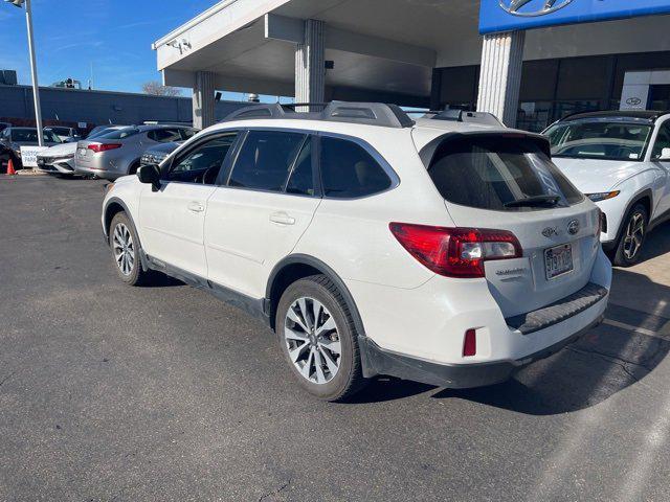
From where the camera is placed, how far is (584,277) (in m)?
3.35

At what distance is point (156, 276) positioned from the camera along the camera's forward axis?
5461mm

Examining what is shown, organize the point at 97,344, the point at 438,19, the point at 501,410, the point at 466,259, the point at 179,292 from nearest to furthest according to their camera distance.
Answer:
1. the point at 466,259
2. the point at 501,410
3. the point at 97,344
4. the point at 179,292
5. the point at 438,19

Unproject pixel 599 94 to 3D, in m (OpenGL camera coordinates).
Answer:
(7.46, 4.42, -14.88)

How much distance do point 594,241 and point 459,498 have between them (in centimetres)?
192

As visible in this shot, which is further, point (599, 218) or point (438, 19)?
point (438, 19)

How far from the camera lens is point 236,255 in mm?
3764

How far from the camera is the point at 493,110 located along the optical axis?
1051cm

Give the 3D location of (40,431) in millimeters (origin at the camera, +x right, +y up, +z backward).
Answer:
(-1610, -986, -2881)

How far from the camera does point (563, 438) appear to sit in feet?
9.62

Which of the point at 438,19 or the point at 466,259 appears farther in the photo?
the point at 438,19

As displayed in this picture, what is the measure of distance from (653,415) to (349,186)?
230 cm

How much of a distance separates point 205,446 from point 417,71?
2004 cm

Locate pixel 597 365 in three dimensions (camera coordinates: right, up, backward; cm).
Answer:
(191, -84, -385)

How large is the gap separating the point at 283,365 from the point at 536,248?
1.89 m

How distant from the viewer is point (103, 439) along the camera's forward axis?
2.82m

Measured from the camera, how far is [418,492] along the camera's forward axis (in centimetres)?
248

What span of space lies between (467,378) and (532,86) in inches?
624

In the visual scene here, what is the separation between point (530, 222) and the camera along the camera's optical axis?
283 cm

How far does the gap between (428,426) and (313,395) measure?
0.73 m

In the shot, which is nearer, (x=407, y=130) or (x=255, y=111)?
(x=407, y=130)

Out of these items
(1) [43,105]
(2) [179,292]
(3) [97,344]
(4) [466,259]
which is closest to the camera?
(4) [466,259]

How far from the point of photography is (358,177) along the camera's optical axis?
121 inches
